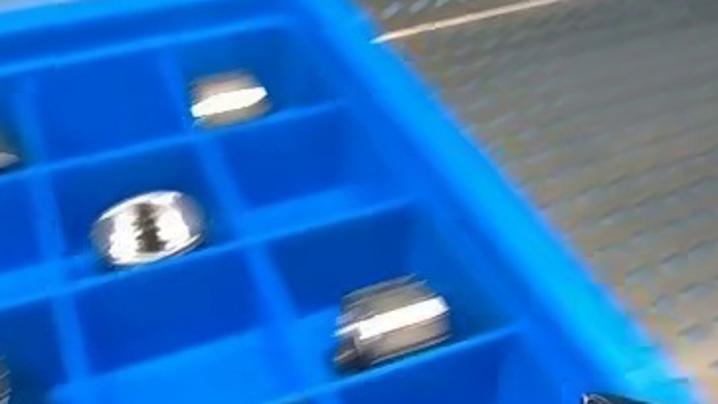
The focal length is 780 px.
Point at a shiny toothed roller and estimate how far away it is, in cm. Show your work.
Position in the image: (392, 319)
Opposite edges: (336, 337), (445, 301)
Span in the image = √((445 − 336)² + (337 − 301)²) = 115 px
Physical span ≈ 3.1 cm
Depth = focal length × physical span / span in the image = 780 × 3.1 / 115 = 21.0 cm
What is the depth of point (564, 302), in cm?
17.1
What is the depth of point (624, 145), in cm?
32.7
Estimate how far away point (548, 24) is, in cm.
39.3
